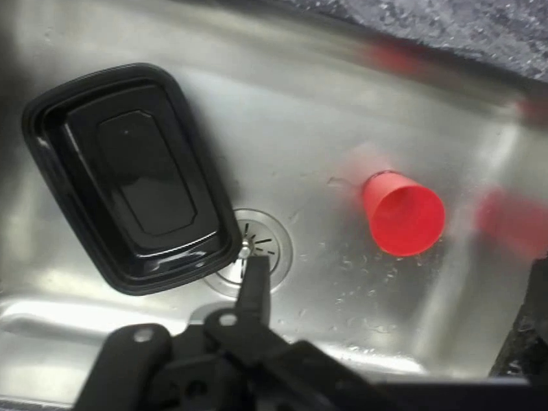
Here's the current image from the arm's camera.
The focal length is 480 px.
The distance between the lens and the sink at (301, 109) is 50 cm.
Going straight from the sink at (301, 109) to the red cup at (405, 213) covers 15 cm.
The red cup at (405, 213) appears at a camera distance of 47 cm.
